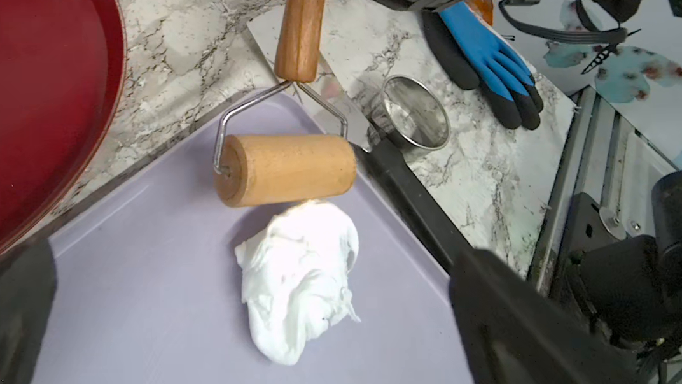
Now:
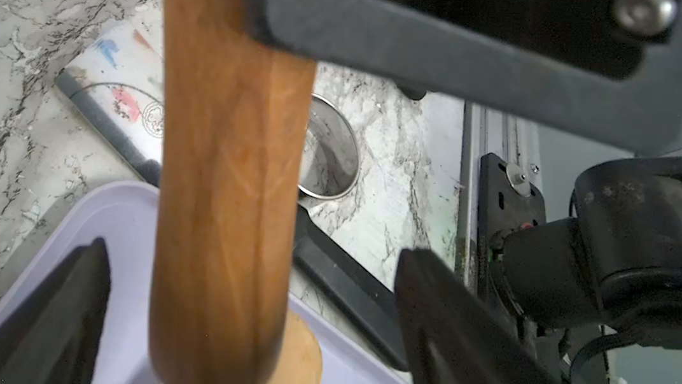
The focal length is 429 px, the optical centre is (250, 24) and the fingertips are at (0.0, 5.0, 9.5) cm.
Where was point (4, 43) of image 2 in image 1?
[217, 1]
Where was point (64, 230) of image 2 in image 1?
[242, 103]
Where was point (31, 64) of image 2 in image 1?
[231, 16]
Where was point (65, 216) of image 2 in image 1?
[240, 99]
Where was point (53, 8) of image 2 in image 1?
out of view
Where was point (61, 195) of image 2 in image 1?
[241, 90]
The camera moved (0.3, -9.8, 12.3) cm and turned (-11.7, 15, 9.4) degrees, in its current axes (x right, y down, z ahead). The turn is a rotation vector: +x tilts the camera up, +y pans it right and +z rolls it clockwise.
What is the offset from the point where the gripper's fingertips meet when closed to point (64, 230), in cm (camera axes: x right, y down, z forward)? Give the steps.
Match in image 1: (242, 103)
Lens distortion: small
Without the rotation = (242, 103) rotated by (11.7, -15, -9.4) degrees = (134, 25)
Parallax in y = 25 - 230 = -205 px
Pixels from centre = 25 - 24 = 1 px
Depth = (focal length * move down - pixels from centre * move ahead) / parallax = (429 * (-9.8) - 1 * 12.3) / (-205) = (-4204.2 - 12.3) / (-205) = -4216.5 / (-205) = 20.6 cm
Right of the camera ~ -8.9 cm
Down from the camera ~ 9.2 cm
From the fingertips = (right, down, depth) - fingertips = (-8.9, 9.2, 20.6) - (0.0, 5.0, 9.5) = (-8.9, 4.2, 11.1) cm
Is that point where the fingertips would close? no
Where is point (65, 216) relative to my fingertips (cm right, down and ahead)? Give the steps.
Match in image 1: (240, 99)
Lens distortion: small
Without the rotation = (240, 99) rotated by (11.7, -15, -9.4) degrees = (131, 22)
Parallax in y = 22 - 216 = -194 px
Pixels from centre = 22 - 24 = -2 px
Depth = (focal length * move down - pixels from centre * move ahead) / parallax = (429 * (-9.8) - (-2) * 12.3) / (-194) = (-4204.2 - (-24.6)) / (-194) = -4179.6 / (-194) = 21.5 cm
Right of the camera ~ -9.3 cm
Down from the camera ~ 9.0 cm
From the fingertips = (right, down, depth) - fingertips = (-9.3, 9.0, 21.5) - (0.0, 5.0, 9.5) = (-9.3, 4.0, 12.0) cm
Is that point where the fingertips would close? no
